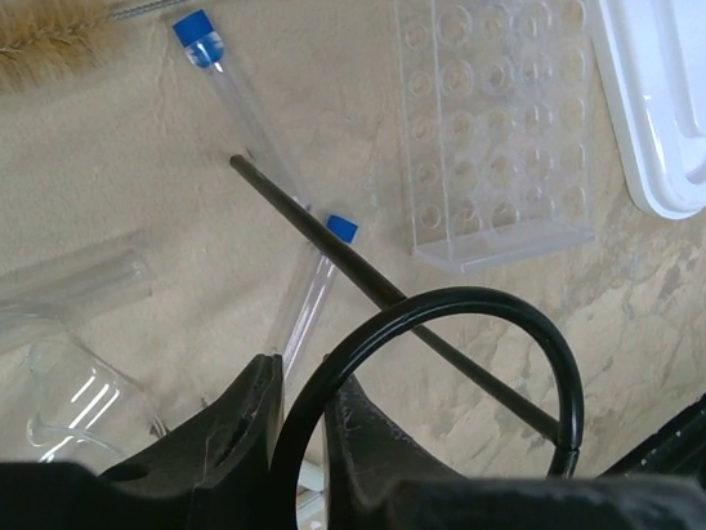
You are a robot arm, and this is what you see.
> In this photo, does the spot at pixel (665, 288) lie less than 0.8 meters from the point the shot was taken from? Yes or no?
yes
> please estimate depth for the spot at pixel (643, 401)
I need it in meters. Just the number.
0.350
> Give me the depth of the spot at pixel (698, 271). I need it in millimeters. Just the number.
346
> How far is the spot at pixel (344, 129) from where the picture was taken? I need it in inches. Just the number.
9.1
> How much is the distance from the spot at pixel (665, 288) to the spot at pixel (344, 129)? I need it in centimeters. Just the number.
22.8
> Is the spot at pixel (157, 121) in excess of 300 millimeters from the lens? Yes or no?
no
